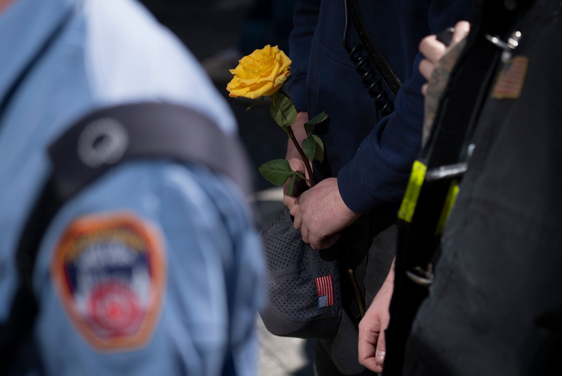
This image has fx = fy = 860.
Q1. Which is closer to where the photo was taken from, the gray strap across shoulder at column 143, row 143 or the yellow rose at column 260, row 73?
A1. The gray strap across shoulder is closest.

Q2. Looking at this photo, what's the depth of the perforated mesh cap panel at column 296, row 275?
A2. 114.5 cm.

Q3. what is distance of the embroidered patch at column 111, row 279 to the camera
A3. Looks like 64.7 cm.

Q4. Does the embroidered patch at column 111, row 279 have a width larger than 6 cm? Reply YES or NO.
A4. YES

Q5. What's the minimum gripper opening that fits around the gray strap across shoulder at column 143, row 143?
A5. Somewhere near 4.1 cm.

